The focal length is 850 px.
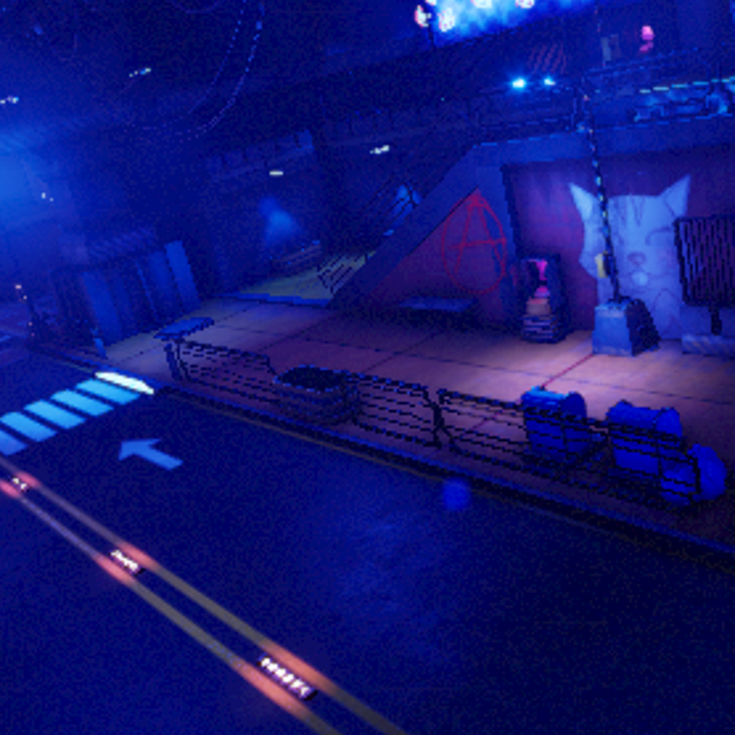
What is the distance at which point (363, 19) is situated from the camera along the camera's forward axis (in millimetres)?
35134

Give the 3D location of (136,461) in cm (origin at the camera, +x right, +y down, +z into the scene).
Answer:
(-537, 211, 1958)

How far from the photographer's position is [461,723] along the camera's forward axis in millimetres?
9810

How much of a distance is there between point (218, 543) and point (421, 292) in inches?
434

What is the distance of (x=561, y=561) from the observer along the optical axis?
12.2m

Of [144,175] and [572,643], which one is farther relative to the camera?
[144,175]

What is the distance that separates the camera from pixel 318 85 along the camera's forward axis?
34.0 metres

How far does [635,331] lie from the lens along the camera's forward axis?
1804 cm

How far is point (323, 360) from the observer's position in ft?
74.4

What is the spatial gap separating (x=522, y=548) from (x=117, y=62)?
928 inches

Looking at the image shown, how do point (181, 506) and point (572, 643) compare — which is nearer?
point (572, 643)

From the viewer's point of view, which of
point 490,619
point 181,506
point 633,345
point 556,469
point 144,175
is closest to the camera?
point 490,619

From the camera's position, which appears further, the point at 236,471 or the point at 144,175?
the point at 144,175

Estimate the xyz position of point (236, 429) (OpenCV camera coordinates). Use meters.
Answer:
(-3.11, 1.41, 19.97)

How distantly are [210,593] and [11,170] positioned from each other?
3939cm

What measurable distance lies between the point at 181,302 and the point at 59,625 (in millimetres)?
19257

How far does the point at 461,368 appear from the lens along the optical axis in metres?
19.7

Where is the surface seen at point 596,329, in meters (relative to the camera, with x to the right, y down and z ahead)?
(4.96, -0.89, 18.52)

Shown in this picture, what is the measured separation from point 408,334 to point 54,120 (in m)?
14.5

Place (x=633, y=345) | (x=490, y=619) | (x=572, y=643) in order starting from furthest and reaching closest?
(x=633, y=345)
(x=490, y=619)
(x=572, y=643)

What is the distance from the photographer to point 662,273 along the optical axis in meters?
18.0

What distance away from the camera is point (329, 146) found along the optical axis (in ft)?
114

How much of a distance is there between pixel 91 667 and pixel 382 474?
6.09 m
